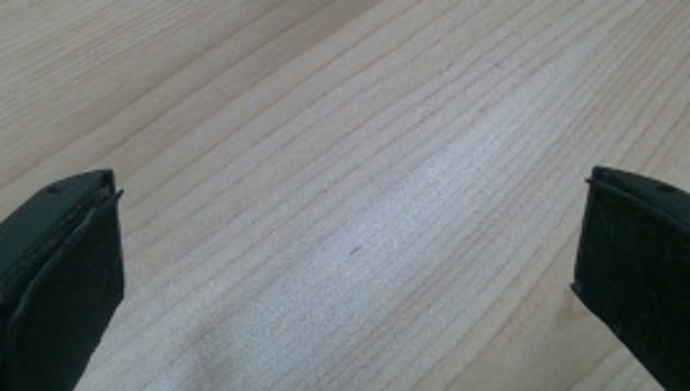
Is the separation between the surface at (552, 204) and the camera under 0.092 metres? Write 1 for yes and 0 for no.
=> 0
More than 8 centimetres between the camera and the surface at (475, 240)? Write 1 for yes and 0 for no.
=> 1
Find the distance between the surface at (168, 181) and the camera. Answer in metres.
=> about 0.162 metres
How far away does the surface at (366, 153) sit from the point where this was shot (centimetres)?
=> about 17.0 centimetres
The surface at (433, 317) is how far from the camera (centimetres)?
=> about 15.1 centimetres
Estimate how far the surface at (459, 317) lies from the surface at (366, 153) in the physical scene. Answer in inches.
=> about 2.1 inches
